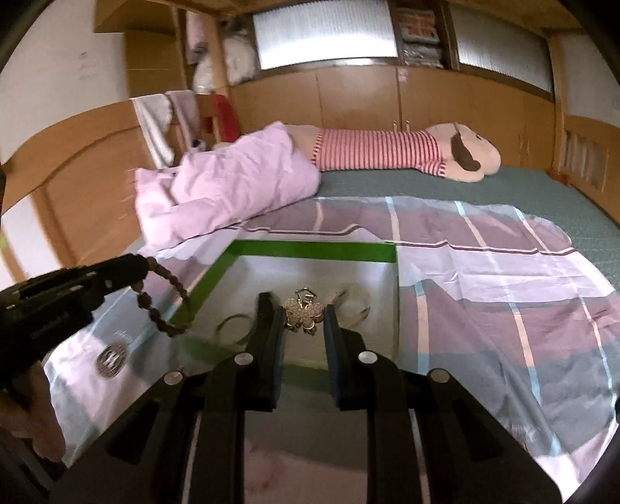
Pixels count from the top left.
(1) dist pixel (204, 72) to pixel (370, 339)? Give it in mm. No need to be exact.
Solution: 1386 millimetres
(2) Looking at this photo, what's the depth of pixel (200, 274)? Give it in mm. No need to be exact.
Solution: 455 millimetres
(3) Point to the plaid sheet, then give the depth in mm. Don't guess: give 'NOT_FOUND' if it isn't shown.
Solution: (485, 279), 328 millimetres
